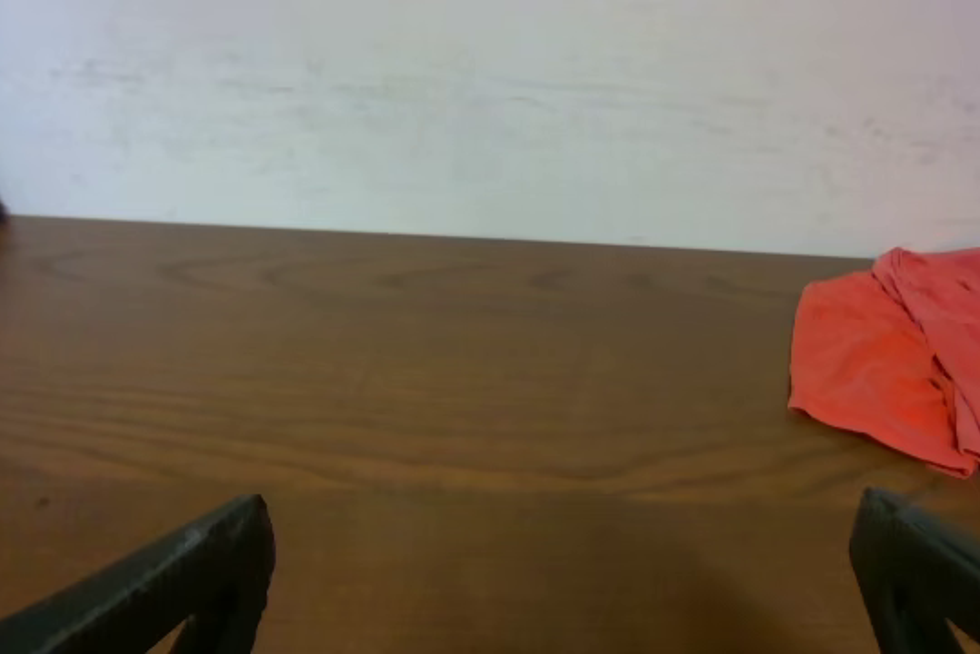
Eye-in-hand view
- Would a 63 cm advance of the TCP along its approach vector fall short of the fabric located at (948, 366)?
Options: No | Yes
- No
- right of the claw: the fabric?
Options: Yes | No
- Yes
